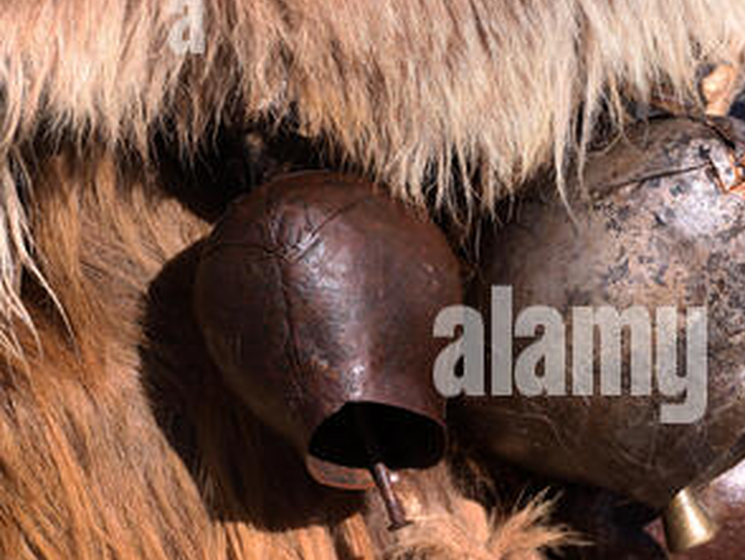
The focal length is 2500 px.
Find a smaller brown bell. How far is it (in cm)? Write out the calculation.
Position in the image: (330, 323)
Edges: (280, 178), (394, 520)
Size in the image = √((394 - 280)² + (520 - 178)²) = 360 px
Physical size ≈ 14.9 cm
Distance from the camera = focal length · physical size / size in the image = 2500 · 14.9 / 360 = 103.5 cm
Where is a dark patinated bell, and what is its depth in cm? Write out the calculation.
Position in the image: (639, 272)
Edges: (604, 485), (700, 120)
Size in the image = √((700 - 604)² + (485 - 120)²) = 377 px
Physical size ≈ 16.1 cm
Distance from the camera = focal length · physical size / size in the image = 2500 · 16.1 / 377 = 106.8 cm
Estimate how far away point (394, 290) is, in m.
1.04
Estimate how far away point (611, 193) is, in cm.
106.8
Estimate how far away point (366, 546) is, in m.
1.11
